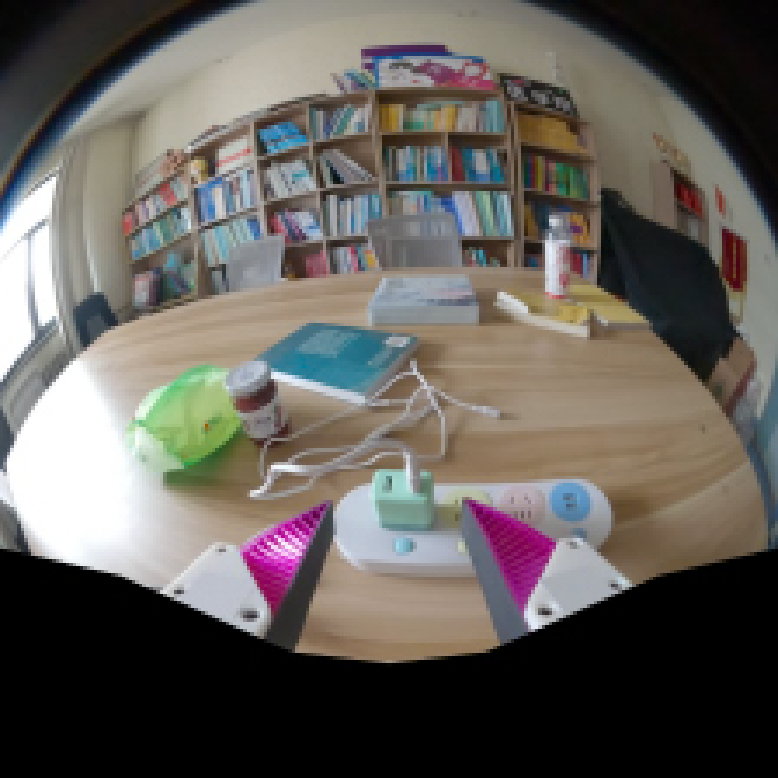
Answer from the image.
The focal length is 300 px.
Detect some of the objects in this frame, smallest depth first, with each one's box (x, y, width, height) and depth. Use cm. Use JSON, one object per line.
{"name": "green charger", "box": [372, 469, 66, 62], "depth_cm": 19.0}
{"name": "white power strip", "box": [333, 479, 278, 98], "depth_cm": 20.4}
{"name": "glass jar", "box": [226, 361, 62, 84], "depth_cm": 29.5}
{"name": "green plastic bag", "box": [125, 365, 115, 107], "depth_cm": 30.8}
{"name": "teal book", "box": [257, 323, 160, 83], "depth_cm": 46.0}
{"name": "clear bottle", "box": [545, 215, 28, 84], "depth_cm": 53.3}
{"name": "yellow book", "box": [493, 288, 97, 49], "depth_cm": 55.0}
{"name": "yellow book", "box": [570, 285, 79, 45], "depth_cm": 56.1}
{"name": "gray book", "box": [368, 274, 111, 52], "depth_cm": 58.3}
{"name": "gray chair", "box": [368, 212, 97, 55], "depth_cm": 133.4}
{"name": "wooden bookshelf", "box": [181, 87, 420, 212], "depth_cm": 171.0}
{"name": "gray chair", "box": [226, 236, 59, 56], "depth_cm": 174.2}

